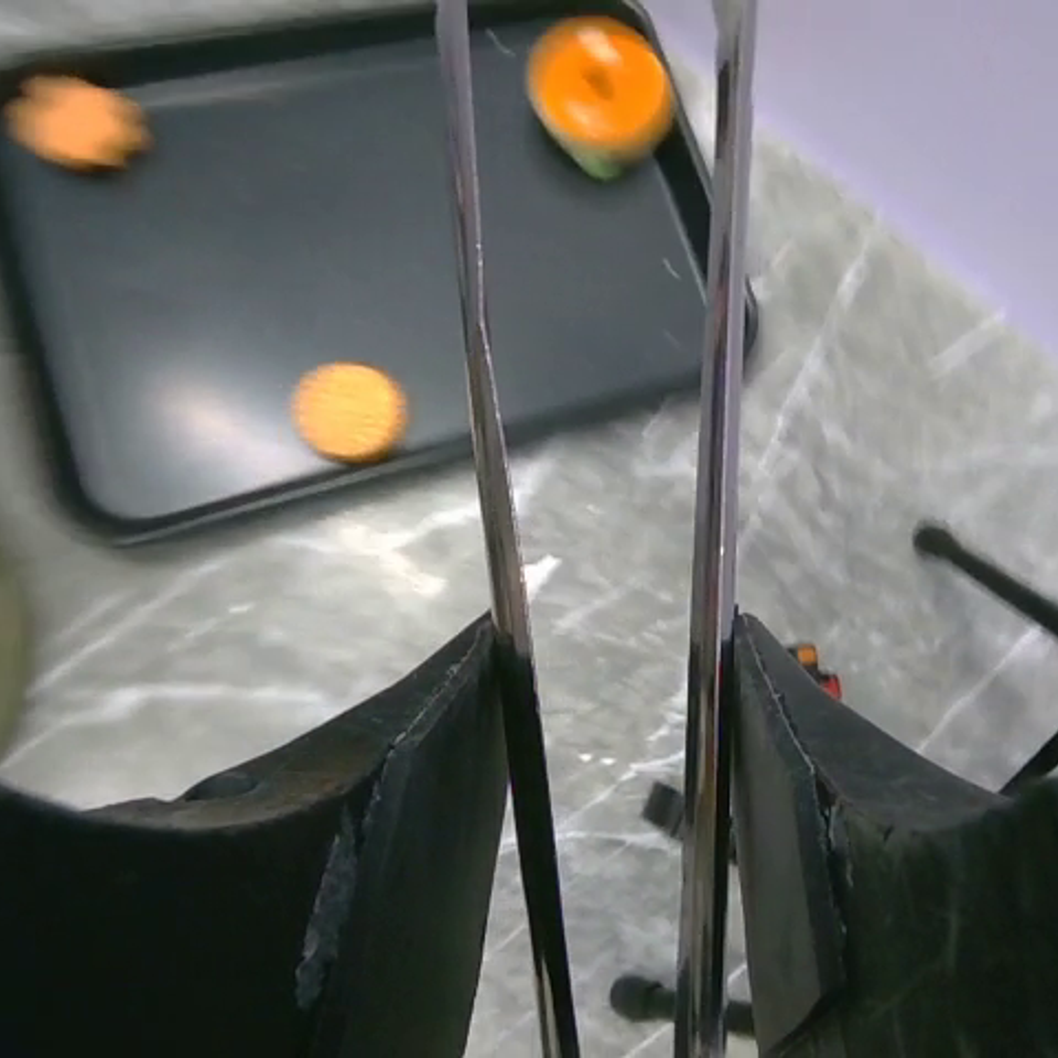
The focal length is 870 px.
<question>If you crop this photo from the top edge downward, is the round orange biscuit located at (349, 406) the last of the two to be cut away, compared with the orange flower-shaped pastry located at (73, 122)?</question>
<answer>yes</answer>
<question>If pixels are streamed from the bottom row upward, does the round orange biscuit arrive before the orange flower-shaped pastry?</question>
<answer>yes</answer>
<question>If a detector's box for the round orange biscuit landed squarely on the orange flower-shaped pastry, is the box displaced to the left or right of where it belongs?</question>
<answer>left</answer>
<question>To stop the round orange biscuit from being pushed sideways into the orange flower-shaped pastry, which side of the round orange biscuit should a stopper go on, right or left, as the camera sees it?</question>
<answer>left</answer>
